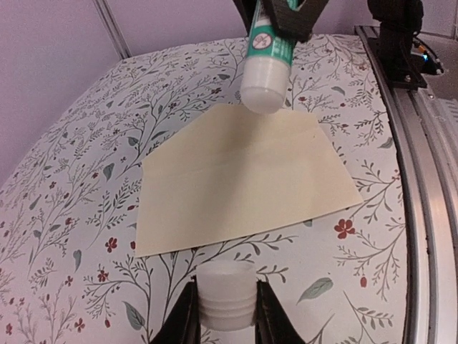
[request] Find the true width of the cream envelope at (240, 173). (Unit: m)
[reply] 0.218 m
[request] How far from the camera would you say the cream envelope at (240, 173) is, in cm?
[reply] 25.4 cm
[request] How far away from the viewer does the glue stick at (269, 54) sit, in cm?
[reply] 9.8 cm
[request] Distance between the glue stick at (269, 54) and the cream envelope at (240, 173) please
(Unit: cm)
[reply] 16.6 cm
